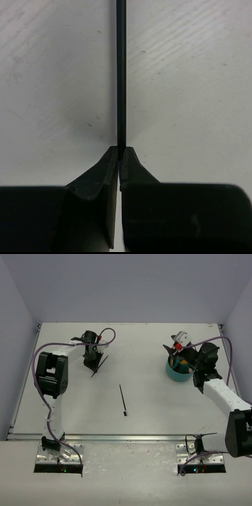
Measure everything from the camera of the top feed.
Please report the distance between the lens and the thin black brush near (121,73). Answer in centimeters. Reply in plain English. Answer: The distance from the camera to the thin black brush near (121,73) is 12.2 centimeters.
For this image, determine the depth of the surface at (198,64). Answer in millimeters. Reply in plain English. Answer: Relative to the camera, the surface at (198,64) sits at a depth of 129 millimeters.
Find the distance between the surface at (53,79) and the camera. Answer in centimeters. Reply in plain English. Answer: The depth of the surface at (53,79) is 12.1 centimeters.
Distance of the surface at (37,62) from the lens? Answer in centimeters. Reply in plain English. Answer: The distance between the lens and the surface at (37,62) is 11.5 centimeters.
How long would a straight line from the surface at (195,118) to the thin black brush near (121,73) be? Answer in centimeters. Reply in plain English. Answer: From the surface at (195,118) to the thin black brush near (121,73) it is 6.7 centimeters.
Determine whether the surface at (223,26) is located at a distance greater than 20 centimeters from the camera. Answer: No.
